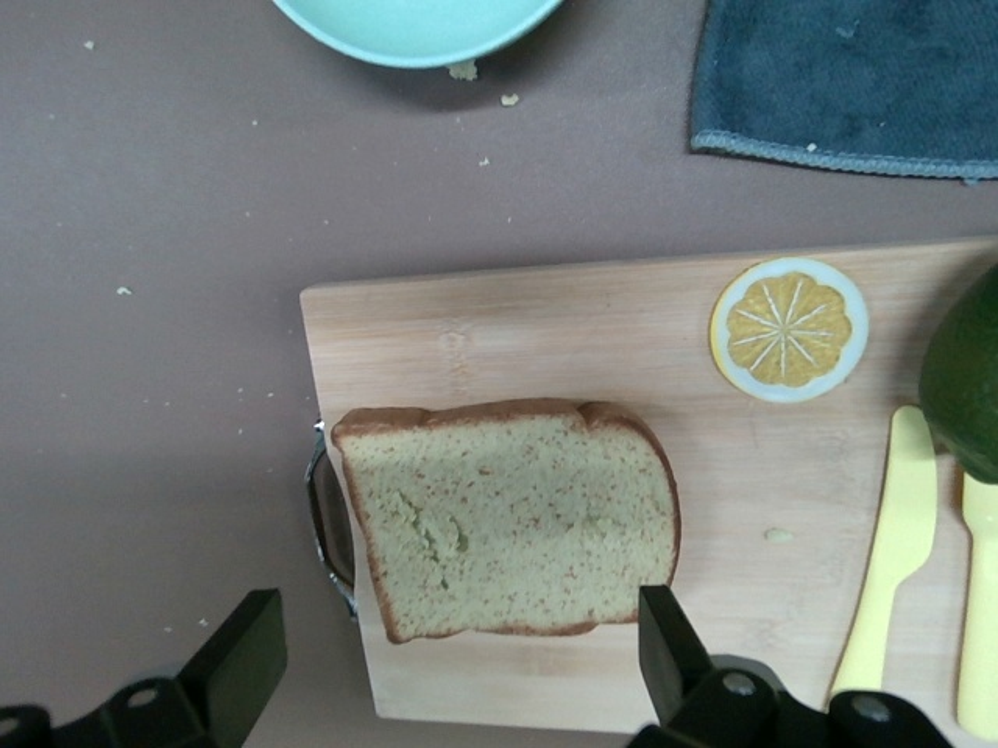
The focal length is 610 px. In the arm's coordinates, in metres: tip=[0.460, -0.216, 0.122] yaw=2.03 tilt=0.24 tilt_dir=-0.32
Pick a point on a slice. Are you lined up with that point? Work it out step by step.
Slice: pixel (518, 515)
Going straight down, the gripper lands at: (514, 450)
Gap right in the picture ≈ 0.001 m
Gap up in the picture ≈ -0.031 m
Picture right, in the arm's axes = (cos(yaw), sin(yaw)) = (cos(2.03), sin(2.03)) = (-0.443, 0.896)
Picture up, in the arm's axes = (-sin(yaw), cos(yaw)) = (-0.896, -0.443)
Move = gap right × picture right + gap up × picture up = 0.001 × (-0.443, 0.896) + (-0.031) × (-0.896, -0.443) = (0.027, 0.015) m
Target = tip + move = (0.460, -0.216) + (0.027, 0.015) = (0.487, -0.201) m
Length of the move = √(0.027² + 0.015²) = 0.031 m
Lined up (within 0.02 m)? 0.031 ≥ 0.02, so no
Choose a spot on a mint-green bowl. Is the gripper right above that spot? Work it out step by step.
Mint-green bowl: pixel (382, 31)
Going straight down, the gripper lands at: (514, 450)
Gap right in the picture ≈ -0.046 m
Gap up in the picture ≈ 0.161 m
Picture right, in the arm's axes = (cos(yaw), sin(yaw)) = (cos(2.03), sin(2.03)) = (-0.443, 0.896)
Picture up, in the arm's axes = (-sin(yaw), cos(yaw)) = (-0.896, -0.443)
Move = gap right × picture right + gap up × picture up = -0.046 × (-0.443, 0.896) + 0.161 × (-0.896, -0.443) = (-0.124, -0.113) m
Target = tip + move = (0.460, -0.216) + (-0.124, -0.113) = (0.336, -0.329) m
Length of the move = √((-0.124)² + (-0.113)²) = 0.168 m
Lined up (within 0.02 m)? 0.168 ≥ 0.02, so no
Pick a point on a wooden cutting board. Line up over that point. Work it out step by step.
Wooden cutting board: pixel (777, 482)
Going straight down, the gripper lands at: (514, 450)
Gap right in the picture ≈ 0.112 m
Gap up in the picture ≈ -0.014 m
Picture right, in the arm's axes = (cos(yaw), sin(yaw)) = (cos(2.03), sin(2.03)) = (-0.443, 0.896)
Picture up, in the arm's axes = (-sin(yaw), cos(yaw)) = (-0.896, -0.443)
Move = gap right × picture right + gap up × picture up = 0.112 × (-0.443, 0.896) + (-0.014) × (-0.896, -0.443) = (-0.037, 0.107) m
Target = tip + move = (0.460, -0.216) + (-0.037, 0.107) = (0.423, -0.109) m
Length of the move = √((-0.037)² + 0.107²) = 0.113 m
Lined up to begin with (within 0.02 m)? 0.113 ≥ 0.02, so no
